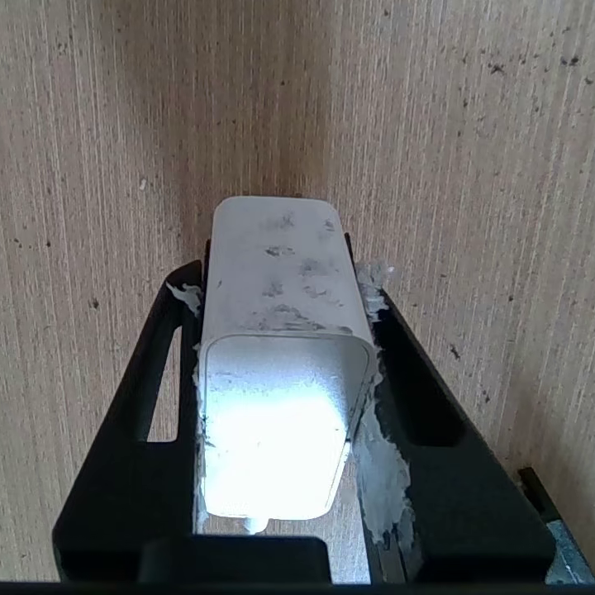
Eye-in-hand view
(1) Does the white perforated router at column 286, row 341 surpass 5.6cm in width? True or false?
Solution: False.
